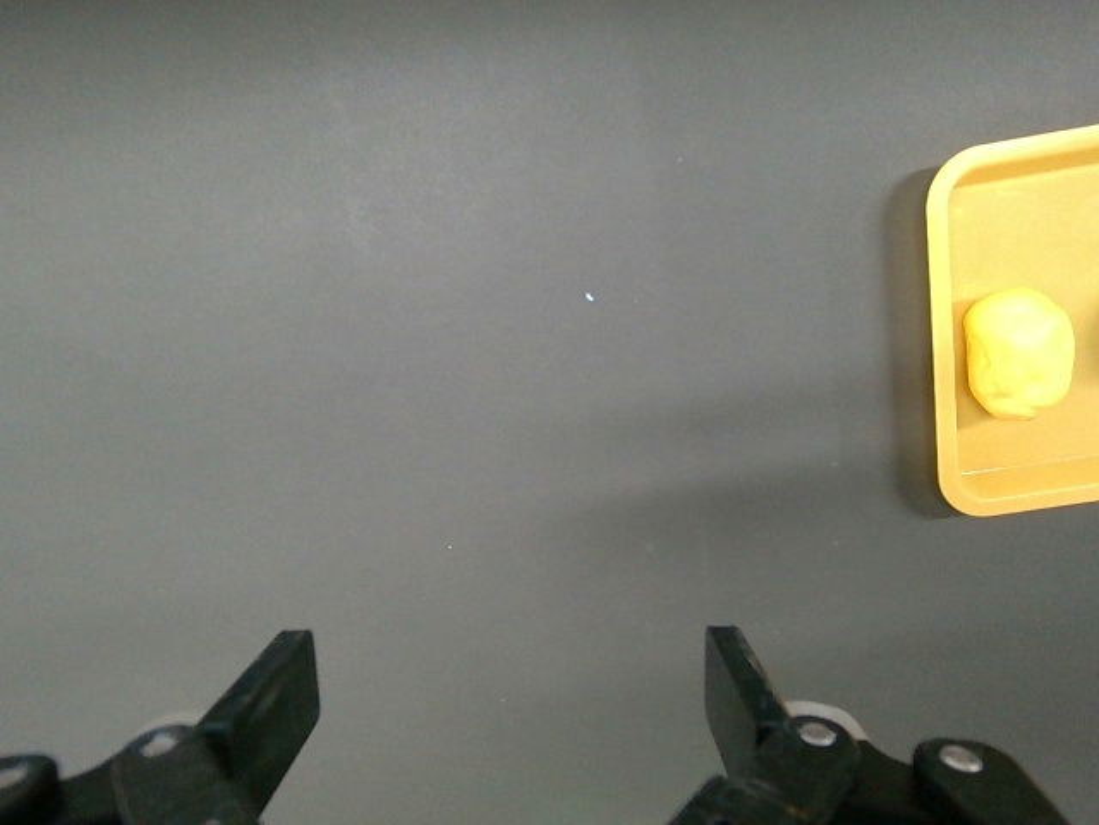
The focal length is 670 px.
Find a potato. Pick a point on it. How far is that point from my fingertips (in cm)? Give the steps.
Where the fingertips would meet: pixel (513, 671), depth ≈ 16.4 cm
Potato: pixel (1017, 354), depth ≈ 44.1 cm
Ahead = object depth - fingertip depth = 44.1 - 16.4 = 27.7 cm
Right of the fingertips ≈ 32.0 cm
Down from the fingertips ≈ -10.6 cm
Straight-line distance = √(ahead² + right² + down²) = √(27.7² + 32.0² + (-10.6)²) = 43.6 cm
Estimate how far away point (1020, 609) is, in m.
0.54
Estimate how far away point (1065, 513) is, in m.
0.52
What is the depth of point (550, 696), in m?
0.56
